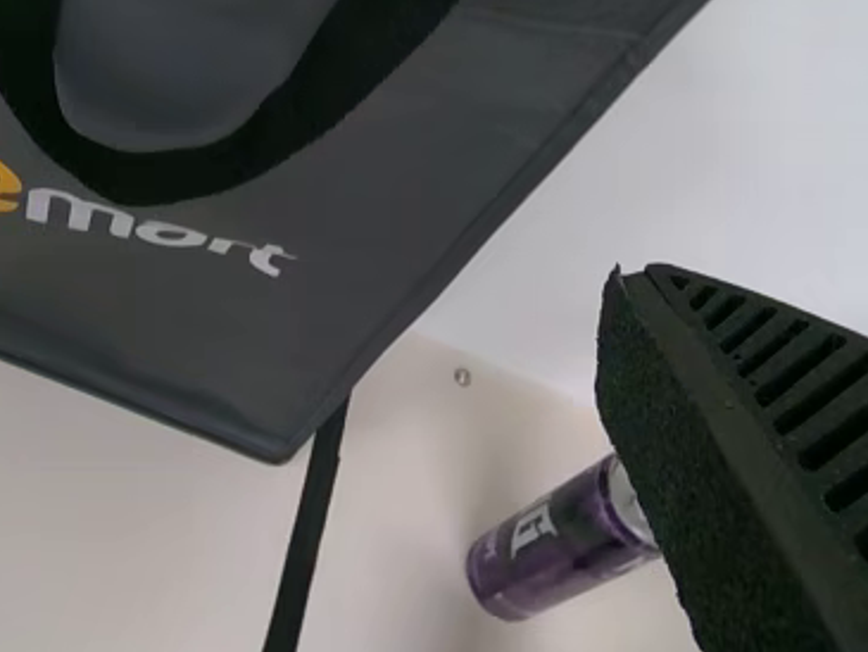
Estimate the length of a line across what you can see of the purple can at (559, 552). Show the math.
Real span ≈ 5.4 cm
Edges: (535, 503), (579, 593)
Span in the image = sqrt((579 - 535)^2 + (593 - 503)^2) = 100 px
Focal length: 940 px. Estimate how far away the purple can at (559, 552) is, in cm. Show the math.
Distance from the camera = focal length * real span / span in the image = 940 * 5.4 / 100 = 50.8 cm
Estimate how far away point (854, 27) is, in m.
0.438
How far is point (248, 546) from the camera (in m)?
0.545
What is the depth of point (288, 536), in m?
0.558
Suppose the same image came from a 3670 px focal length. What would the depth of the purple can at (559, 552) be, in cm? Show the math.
Distance from the camera = focal length * real span / span in the image = 3670 * 5.4 / 100 = 198.2 cm
